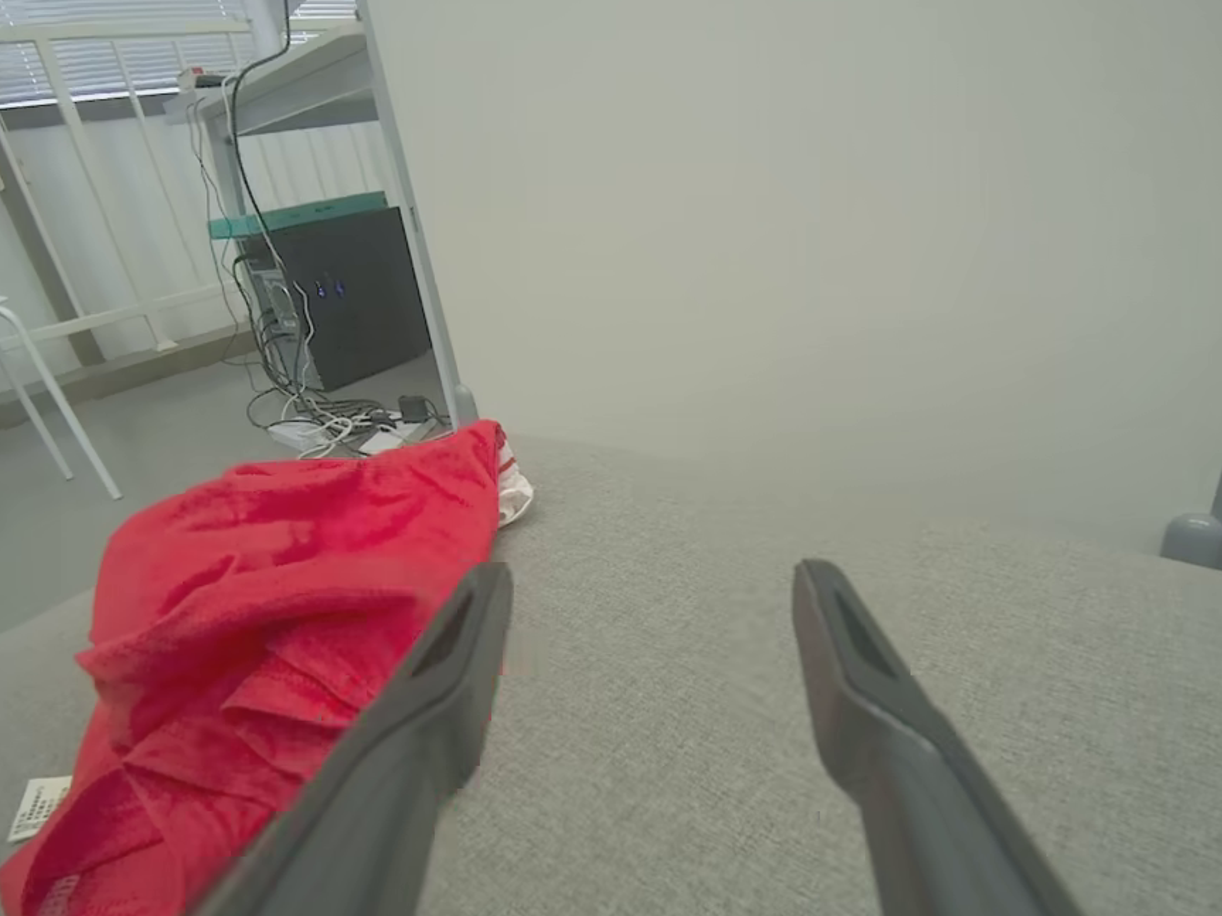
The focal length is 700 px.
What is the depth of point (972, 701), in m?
0.228
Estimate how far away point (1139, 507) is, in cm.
57.3
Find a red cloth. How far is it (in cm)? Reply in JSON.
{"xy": [276, 582], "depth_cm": 22.2}
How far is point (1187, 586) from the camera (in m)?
0.285
